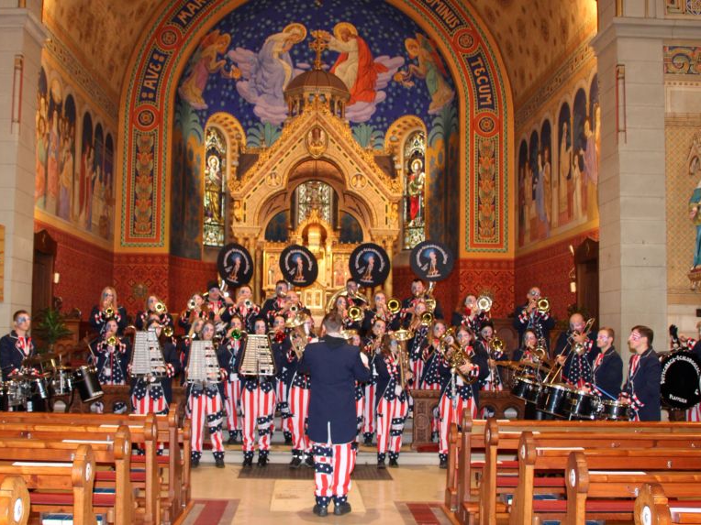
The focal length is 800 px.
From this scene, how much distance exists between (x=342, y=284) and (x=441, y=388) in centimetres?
1104

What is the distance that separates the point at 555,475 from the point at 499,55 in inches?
581

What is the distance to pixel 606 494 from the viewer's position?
4687 millimetres

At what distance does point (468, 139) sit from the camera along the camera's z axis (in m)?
20.7

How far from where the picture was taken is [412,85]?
75.9 ft

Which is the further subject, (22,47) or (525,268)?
(525,268)

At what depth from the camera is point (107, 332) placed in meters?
10.8

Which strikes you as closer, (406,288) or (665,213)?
(665,213)

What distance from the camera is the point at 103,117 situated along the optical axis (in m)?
18.8

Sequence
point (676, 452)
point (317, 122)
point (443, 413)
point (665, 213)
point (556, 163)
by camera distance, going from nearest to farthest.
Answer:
point (676, 452), point (443, 413), point (665, 213), point (556, 163), point (317, 122)

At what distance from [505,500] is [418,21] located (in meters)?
16.0

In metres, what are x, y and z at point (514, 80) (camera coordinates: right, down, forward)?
(4.12, -4.60, 20.37)

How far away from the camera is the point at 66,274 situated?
52.5ft

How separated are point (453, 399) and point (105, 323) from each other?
15.8 feet

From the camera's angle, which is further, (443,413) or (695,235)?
(695,235)

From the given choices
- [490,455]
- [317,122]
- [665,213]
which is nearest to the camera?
[490,455]

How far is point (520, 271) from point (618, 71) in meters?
8.03

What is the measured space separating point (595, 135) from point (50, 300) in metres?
10.5

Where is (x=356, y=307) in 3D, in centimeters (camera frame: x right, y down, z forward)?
(8, 64, 1151)

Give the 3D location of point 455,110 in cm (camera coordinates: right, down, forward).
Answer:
(279, -405, 2146)

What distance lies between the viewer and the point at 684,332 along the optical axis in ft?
40.2

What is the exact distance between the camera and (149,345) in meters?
9.66

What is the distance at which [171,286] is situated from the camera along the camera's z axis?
65.9 feet
